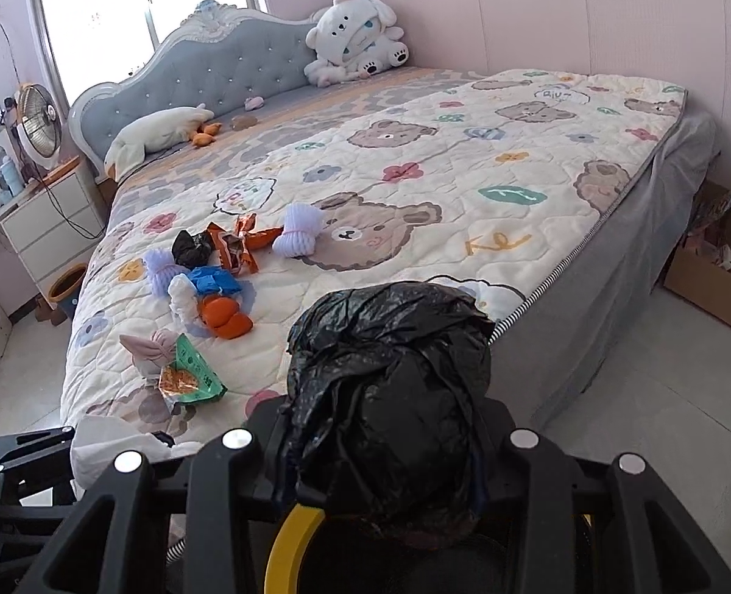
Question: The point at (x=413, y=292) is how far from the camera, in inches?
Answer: 4.1

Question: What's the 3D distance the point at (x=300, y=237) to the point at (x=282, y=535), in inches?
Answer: 14.1

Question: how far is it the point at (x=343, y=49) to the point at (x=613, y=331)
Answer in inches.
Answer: 84.7

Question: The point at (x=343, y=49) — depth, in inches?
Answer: 75.9

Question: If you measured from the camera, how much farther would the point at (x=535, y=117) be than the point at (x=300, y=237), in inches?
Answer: 13.7

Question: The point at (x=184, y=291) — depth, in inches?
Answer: 15.3

